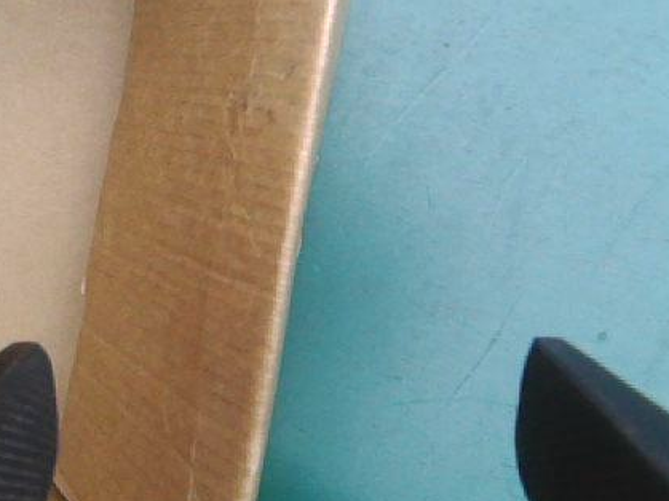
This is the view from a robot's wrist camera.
<question>i need the depth for point (390, 391)</question>
<answer>29.3 centimetres.</answer>
<question>i need the depth for point (13, 195)</question>
<answer>27.9 centimetres.</answer>
<question>i need the depth for point (16, 428)</question>
<answer>10.5 centimetres.</answer>
<question>i need the depth for point (524, 2)</question>
<answer>28.5 centimetres.</answer>
<question>i need the depth for point (538, 265)</question>
<answer>29.2 centimetres.</answer>
<question>i need the depth for point (594, 275)</question>
<answer>29.3 centimetres.</answer>
<question>what's the real distance point (13, 195) to point (16, 428)</question>
<answer>That's roughly 19.4 centimetres.</answer>
<question>How much distance separates the camera from point (498, 155)?</question>
<answer>It's roughly 28.9 centimetres from the lens.</answer>
